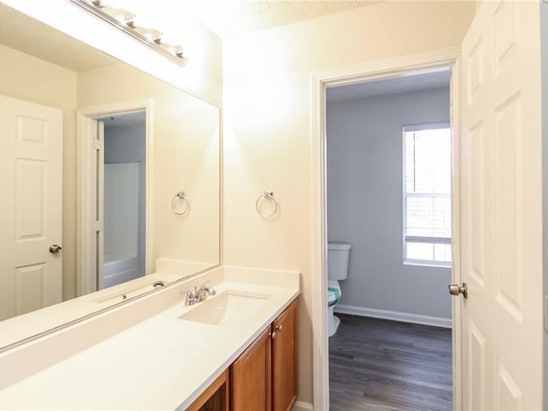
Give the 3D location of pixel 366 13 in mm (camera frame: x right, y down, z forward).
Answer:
(532, -1106, 1645)

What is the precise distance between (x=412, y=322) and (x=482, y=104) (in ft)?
9.05

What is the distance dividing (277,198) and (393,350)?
1.85m

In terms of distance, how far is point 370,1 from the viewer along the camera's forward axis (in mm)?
1604

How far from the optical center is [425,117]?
3080 millimetres

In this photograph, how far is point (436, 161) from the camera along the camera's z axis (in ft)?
10.4

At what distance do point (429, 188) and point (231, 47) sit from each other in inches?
100

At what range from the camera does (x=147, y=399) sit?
0.83m

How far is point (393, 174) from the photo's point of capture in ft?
10.6

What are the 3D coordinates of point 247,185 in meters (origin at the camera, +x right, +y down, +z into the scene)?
(-0.17, -0.13, 1.95)

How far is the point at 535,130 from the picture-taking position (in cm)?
68

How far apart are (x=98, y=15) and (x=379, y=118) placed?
9.36ft

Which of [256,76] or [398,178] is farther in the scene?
[398,178]

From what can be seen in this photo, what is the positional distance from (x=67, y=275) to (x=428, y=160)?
11.0 ft

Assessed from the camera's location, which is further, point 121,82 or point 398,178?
point 398,178

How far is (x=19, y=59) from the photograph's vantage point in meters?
1.01

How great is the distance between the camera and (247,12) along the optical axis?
1721mm

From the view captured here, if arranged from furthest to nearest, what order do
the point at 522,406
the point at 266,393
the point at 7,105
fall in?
1. the point at 266,393
2. the point at 7,105
3. the point at 522,406

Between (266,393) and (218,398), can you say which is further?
(266,393)

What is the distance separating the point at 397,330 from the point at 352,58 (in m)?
2.65

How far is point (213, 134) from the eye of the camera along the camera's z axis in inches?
77.5

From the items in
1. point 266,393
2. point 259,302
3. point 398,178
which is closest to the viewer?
point 266,393

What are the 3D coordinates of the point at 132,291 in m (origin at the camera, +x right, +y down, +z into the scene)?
(-0.67, 0.41, 1.41)
